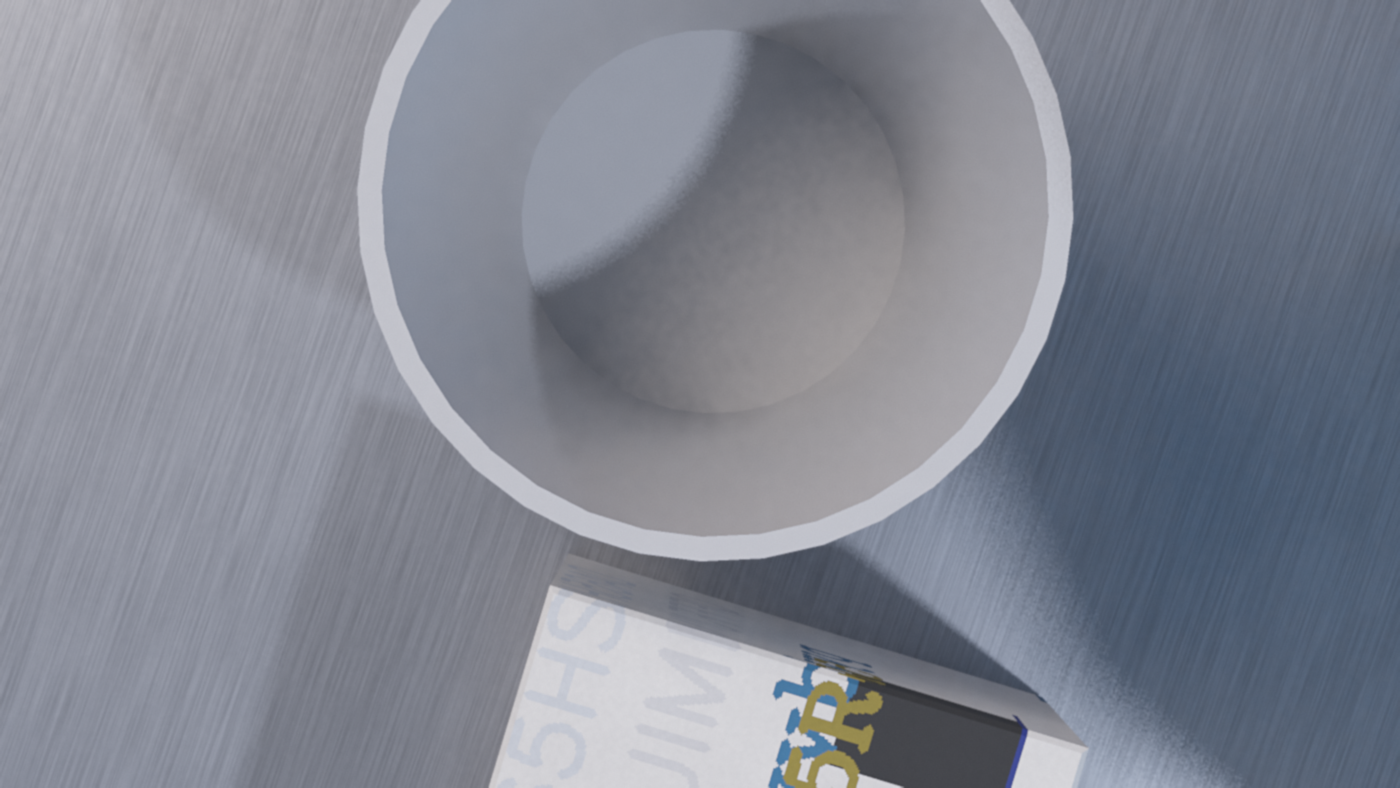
Input: Give the depth of the cup seen at (715,253) relative to the camera. Give it in inches.
Output: 20.6
Input: Give the depth of the spot at (826,419) relative to the camera. Give it in inches.
Output: 19.6
Input: Give the depth of the spot at (751,124) relative to the camera. Give it in inches.
Output: 20.6
Input: Give the depth of the spot at (391,443) relative to the camera. Give it in inches.
Output: 20.8
Input: Give the depth of the spot at (845,769) relative to the camera. Give it in inches.
Output: 18.2
Input: Give the depth of the spot at (133,555) relative to the camera. Give it in inches.
Output: 20.8
